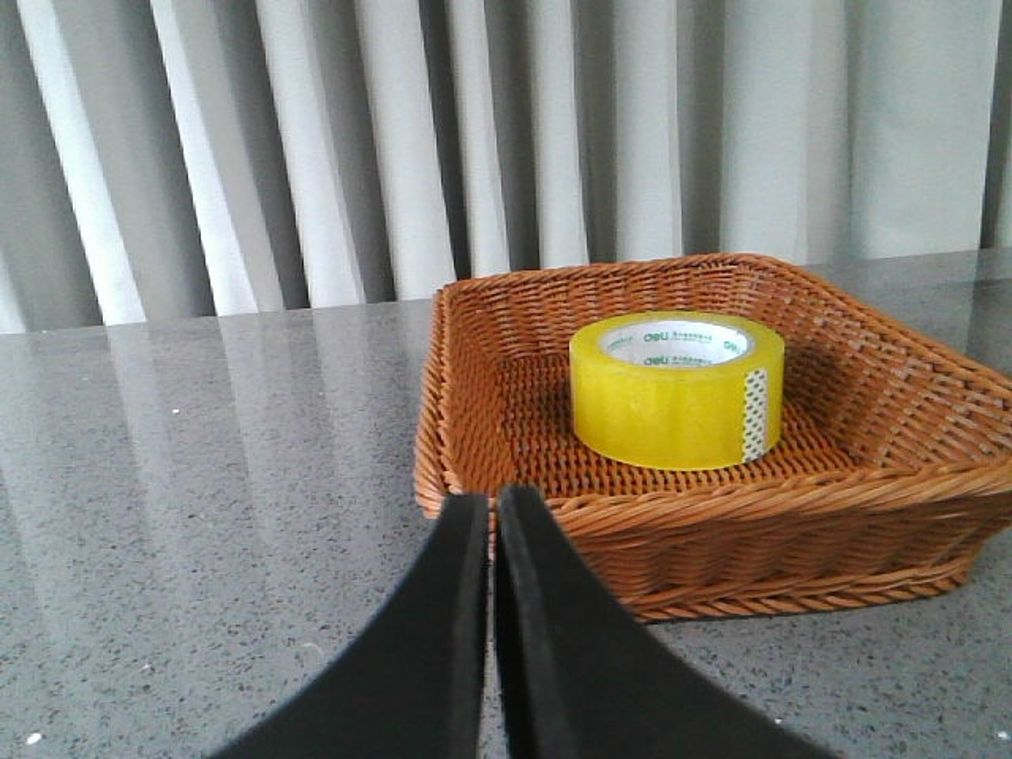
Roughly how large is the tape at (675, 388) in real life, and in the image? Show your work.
Real span ~ 10.8 cm
Opposite edges: (571, 390), (781, 390)
Apparent span = 781 - 571 = 210 px
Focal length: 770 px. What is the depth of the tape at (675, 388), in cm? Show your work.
Depth = focal length * real span / apparent span = 770 * 10.8 / 210 = 39.6 cm
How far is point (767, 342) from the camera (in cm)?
40.2
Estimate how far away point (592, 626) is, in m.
0.075
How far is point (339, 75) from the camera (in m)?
0.741
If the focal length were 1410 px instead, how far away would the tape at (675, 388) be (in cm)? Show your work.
Depth = focal length * real span / apparent span = 1410 * 10.8 / 210 = 72.5 cm
